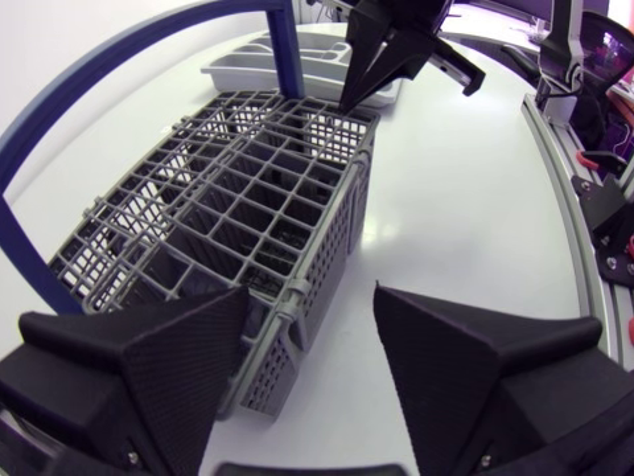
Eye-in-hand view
farther of the point at <242, 438> and the point at <518, 259> = point at <518, 259>
the point at <361, 275> camera distance (millimetres) = 262
the point at <328, 167> vs the point at <367, 324> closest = point at <328, 167>
point-to-point distance the point at <218, 77>–the point at <128, 353> (millimetres) = 554
camera range to the point at <218, 77> (millimetres) = 471
estimated depth of the point at <128, 353> (millimetres) = 38
